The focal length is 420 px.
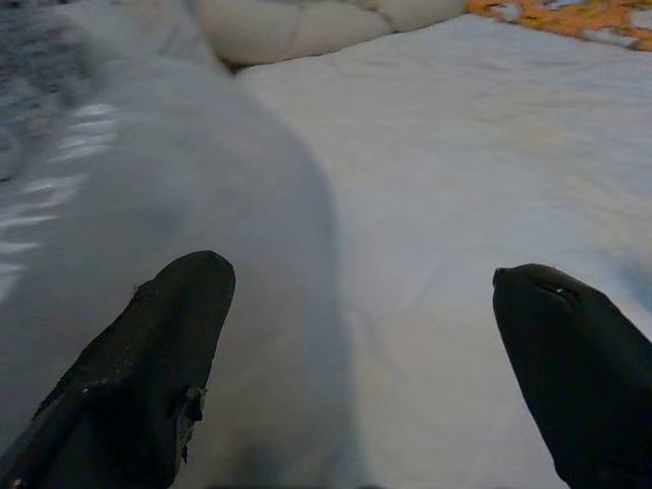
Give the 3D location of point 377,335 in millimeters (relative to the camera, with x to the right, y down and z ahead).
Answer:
(40, 75, 350)

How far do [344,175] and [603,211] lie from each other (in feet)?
0.990

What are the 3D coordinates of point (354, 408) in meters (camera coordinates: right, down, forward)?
(0.018, 0.119, 0.307)

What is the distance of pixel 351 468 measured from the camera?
0.255 metres

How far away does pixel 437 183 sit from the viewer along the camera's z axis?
1.688 ft

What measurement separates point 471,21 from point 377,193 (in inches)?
31.04

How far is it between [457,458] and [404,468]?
35 millimetres

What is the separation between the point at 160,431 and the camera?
0.065m

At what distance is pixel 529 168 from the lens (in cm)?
51.0

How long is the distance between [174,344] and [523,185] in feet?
1.611

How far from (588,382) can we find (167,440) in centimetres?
6.9

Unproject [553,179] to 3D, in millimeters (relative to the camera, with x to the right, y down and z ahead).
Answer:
(260, -77, 484)

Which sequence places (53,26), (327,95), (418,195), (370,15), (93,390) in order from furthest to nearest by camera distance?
1. (370,15)
2. (327,95)
3. (418,195)
4. (53,26)
5. (93,390)

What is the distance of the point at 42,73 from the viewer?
1.166ft

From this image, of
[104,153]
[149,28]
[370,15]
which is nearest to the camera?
[104,153]

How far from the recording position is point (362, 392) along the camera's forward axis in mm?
315

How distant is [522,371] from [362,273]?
32.2 centimetres

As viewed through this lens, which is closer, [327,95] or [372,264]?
[372,264]

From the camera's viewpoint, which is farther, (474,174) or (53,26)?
(474,174)

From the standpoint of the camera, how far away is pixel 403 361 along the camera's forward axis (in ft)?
1.080

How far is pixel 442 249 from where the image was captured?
42.0 cm

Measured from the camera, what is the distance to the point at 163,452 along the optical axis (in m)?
0.066

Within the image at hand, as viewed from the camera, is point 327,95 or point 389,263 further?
point 327,95
